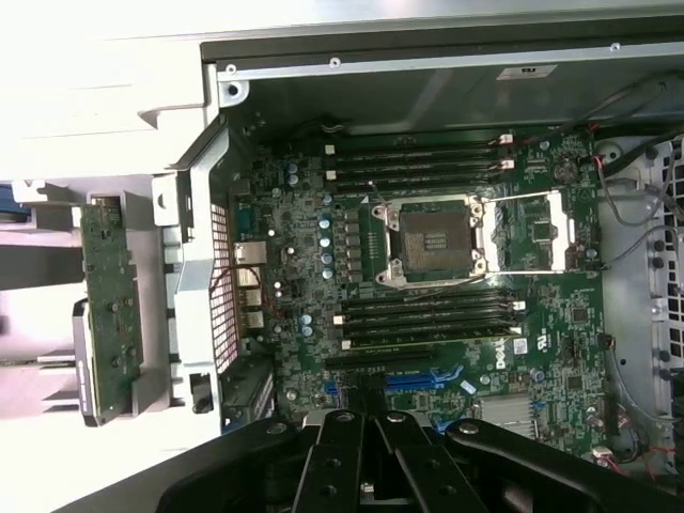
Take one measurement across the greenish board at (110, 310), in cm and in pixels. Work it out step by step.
Real size: about 15.7 cm
Edges: (110, 205), (111, 418)
Size in the image = sqrt((111 - 110)^2 + (418 - 205)^2) = 213 px
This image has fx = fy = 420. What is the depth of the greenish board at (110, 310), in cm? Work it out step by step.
Depth = focal length * real size / size in the image = 420 * 15.7 / 213 = 31.0 cm
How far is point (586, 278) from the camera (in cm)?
35.8
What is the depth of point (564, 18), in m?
0.200
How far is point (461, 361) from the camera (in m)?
0.357
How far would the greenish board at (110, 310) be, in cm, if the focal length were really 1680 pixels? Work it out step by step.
Depth = focal length * real size / size in the image = 1680 * 15.7 / 213 = 123.8 cm
